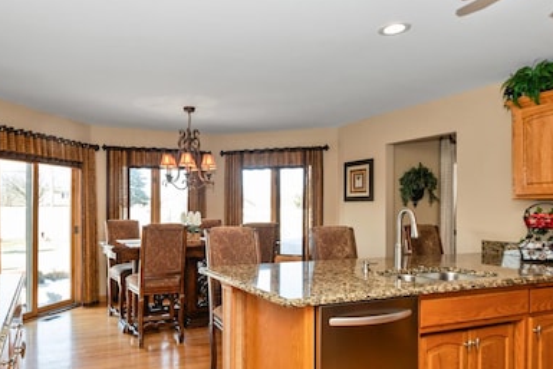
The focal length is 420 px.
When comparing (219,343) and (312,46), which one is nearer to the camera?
(312,46)

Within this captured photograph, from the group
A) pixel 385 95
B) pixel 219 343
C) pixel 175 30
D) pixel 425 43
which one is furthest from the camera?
pixel 385 95

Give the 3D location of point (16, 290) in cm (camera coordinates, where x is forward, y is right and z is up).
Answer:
(176, -120, -49)

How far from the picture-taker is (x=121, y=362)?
3.22m

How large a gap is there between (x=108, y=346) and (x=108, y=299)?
1.32m

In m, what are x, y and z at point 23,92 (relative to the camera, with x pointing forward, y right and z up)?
(3.85, -2.49, 0.91)

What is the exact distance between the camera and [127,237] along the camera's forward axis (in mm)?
5005

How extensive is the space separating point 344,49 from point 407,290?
182 cm

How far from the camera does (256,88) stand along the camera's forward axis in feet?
13.4

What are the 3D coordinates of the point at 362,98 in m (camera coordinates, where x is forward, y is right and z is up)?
(4.63, 0.85, 0.88)

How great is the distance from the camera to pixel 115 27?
8.38ft

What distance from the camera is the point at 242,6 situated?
2405mm

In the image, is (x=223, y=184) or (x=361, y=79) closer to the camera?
(x=361, y=79)

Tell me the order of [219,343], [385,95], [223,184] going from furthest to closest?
1. [223,184]
2. [385,95]
3. [219,343]

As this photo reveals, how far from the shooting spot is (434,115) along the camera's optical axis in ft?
15.5

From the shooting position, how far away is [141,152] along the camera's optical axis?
5.76m

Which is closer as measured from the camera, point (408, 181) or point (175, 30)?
point (175, 30)

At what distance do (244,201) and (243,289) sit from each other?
4.18 metres

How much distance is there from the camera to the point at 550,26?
2973 mm

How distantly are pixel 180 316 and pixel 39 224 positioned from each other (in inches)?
87.1

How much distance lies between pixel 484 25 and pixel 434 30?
0.90 feet

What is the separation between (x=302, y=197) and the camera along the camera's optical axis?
6.24m

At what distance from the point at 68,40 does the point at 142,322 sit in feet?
8.00
